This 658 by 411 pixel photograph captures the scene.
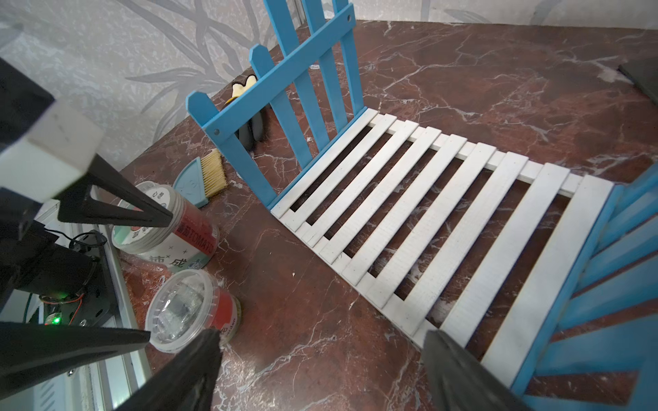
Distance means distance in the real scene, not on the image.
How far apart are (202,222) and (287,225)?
0.12m

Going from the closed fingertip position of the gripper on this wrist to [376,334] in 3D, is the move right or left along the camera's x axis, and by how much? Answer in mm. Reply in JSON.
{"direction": "right", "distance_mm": 50}

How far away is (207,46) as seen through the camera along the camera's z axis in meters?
0.60

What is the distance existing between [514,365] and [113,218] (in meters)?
0.33

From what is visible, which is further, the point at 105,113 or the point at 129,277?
the point at 105,113

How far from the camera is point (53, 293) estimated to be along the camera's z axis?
1.061 ft

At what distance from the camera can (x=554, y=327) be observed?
164mm

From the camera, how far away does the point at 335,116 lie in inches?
12.87

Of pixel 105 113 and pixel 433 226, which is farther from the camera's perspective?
pixel 105 113

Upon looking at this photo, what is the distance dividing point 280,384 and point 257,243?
150 millimetres

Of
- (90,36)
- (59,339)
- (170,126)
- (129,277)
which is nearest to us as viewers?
(59,339)

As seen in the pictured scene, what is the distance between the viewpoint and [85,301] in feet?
1.08

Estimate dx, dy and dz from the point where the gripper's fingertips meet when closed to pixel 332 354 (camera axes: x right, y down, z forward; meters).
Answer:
(0.009, 0.077, 0.120)

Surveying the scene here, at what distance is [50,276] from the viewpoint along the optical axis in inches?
12.25

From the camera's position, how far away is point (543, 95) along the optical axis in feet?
0.98

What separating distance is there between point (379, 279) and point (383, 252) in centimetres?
3.1

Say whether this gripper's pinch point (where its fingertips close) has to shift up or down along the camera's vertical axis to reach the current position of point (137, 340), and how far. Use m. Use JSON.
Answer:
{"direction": "down", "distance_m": 0.029}

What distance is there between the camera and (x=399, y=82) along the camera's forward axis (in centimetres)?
40.1

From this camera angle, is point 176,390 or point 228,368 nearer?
point 176,390

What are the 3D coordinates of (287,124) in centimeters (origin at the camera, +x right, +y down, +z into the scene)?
(-4.0, -9.2, 27.4)

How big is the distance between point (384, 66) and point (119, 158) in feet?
2.17

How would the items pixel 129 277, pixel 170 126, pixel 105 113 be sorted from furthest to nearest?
1. pixel 170 126
2. pixel 105 113
3. pixel 129 277

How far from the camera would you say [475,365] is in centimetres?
7.2

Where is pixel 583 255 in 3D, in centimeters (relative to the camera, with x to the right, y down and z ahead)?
(20.7, 3.5, 18.2)

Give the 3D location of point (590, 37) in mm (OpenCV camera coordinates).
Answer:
(378, -222, 325)

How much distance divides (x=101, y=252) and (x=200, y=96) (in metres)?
0.36

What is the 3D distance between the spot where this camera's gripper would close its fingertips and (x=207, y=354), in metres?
0.04
